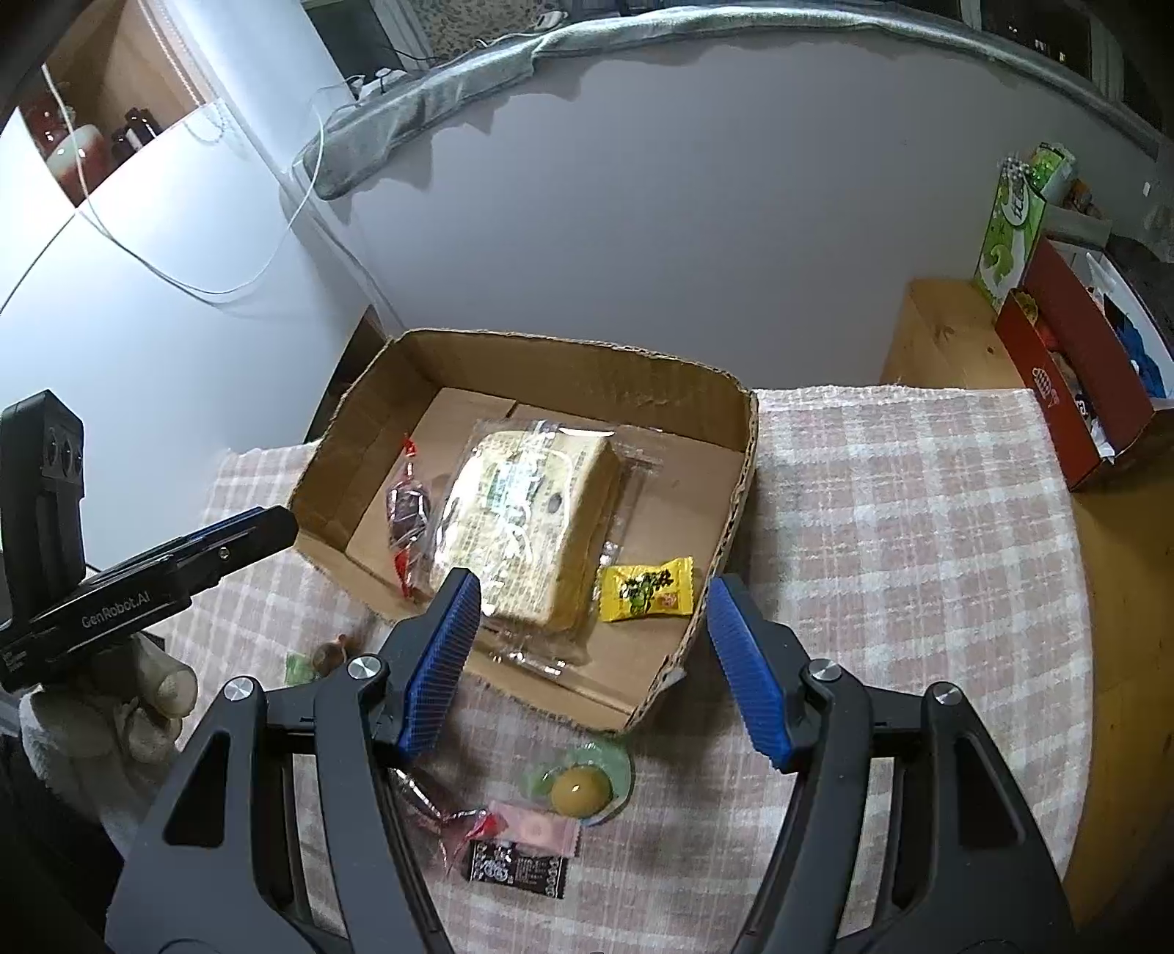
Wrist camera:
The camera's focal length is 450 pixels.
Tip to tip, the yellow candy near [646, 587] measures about 4.8 centimeters.
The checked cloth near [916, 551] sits 19.3 centimeters from the camera.
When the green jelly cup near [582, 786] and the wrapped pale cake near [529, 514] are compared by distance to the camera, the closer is the green jelly cup.
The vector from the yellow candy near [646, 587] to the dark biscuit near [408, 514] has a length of 14.0 centimeters.
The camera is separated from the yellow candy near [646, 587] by 21.5 centimeters.
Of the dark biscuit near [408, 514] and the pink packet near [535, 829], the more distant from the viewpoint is the dark biscuit.
